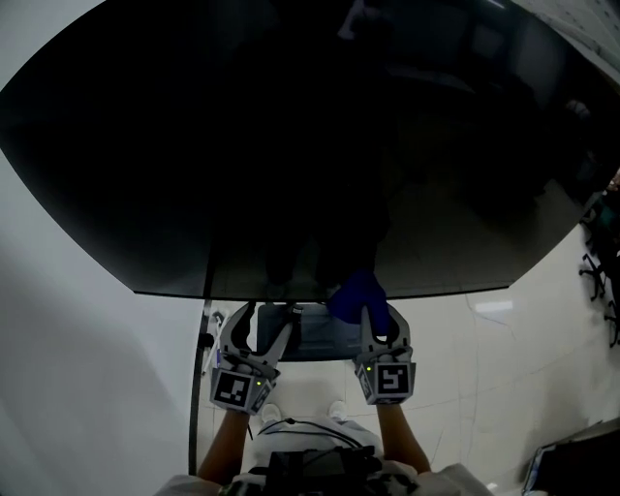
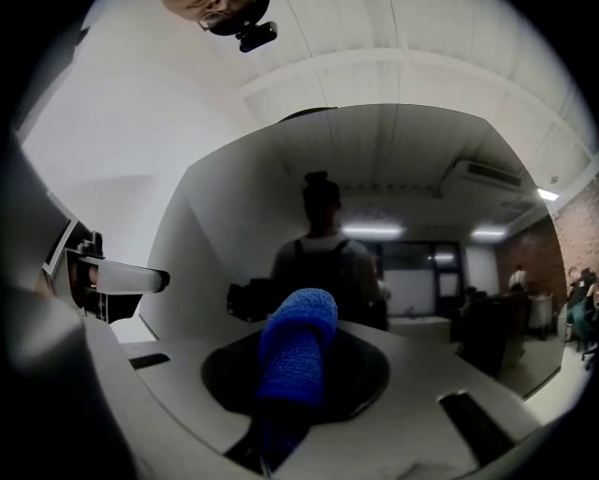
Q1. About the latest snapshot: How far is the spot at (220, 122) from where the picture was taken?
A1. 0.816m.

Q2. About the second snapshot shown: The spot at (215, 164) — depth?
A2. 0.426m.

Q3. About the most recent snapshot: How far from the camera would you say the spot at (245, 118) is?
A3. 1.060m.

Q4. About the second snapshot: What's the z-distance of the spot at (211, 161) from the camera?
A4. 0.460m.

